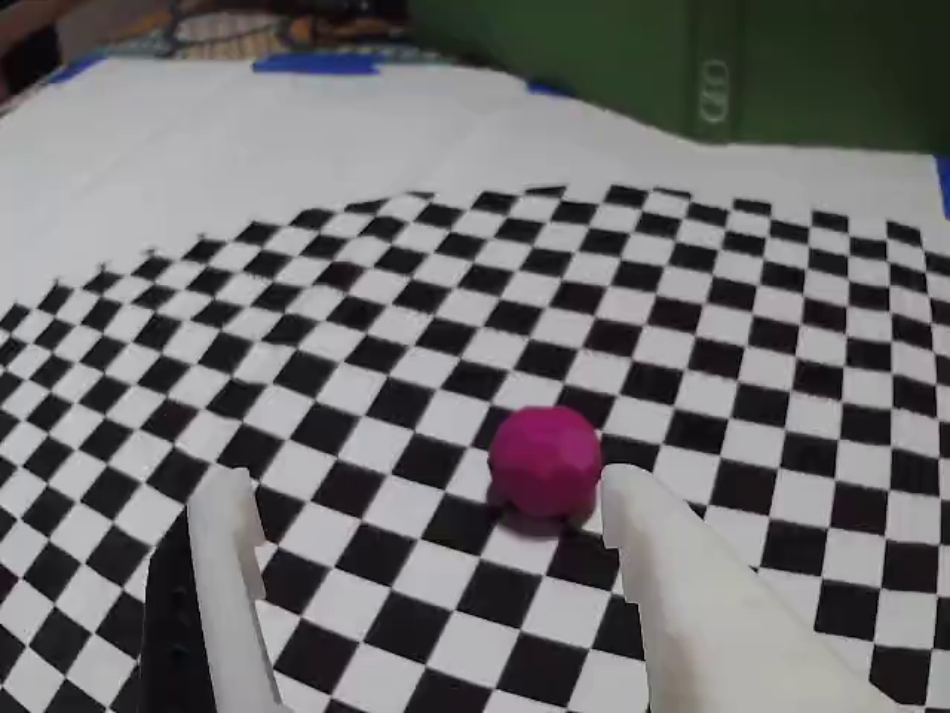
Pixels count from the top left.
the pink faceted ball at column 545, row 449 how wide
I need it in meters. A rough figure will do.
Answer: Somewhere near 0.03 m.
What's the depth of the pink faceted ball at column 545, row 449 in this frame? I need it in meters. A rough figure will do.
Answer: 0.23 m or so.
